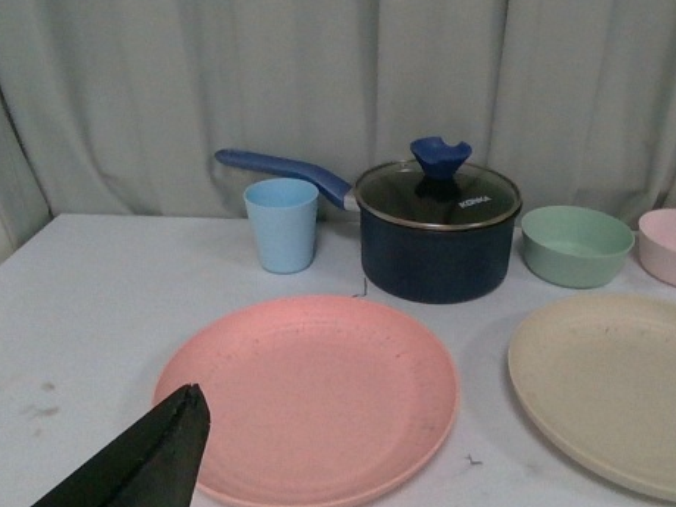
Range to pixel (x=162, y=266) in m? Answer in JSON. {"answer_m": 0.650}
Report the depth value at the pink plate at (x=306, y=398). Measure in m. Answer in JSON. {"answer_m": 0.459}
Where in the image do you see the beige plate, and how far from the camera (in m)? Answer in JSON. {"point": [662, 384], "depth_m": 0.455}
At what distance from the camera does pixel (x=563, y=454) appear in m? Answer in JSON. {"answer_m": 0.406}
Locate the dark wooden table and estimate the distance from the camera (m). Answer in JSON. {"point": null, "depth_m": null}
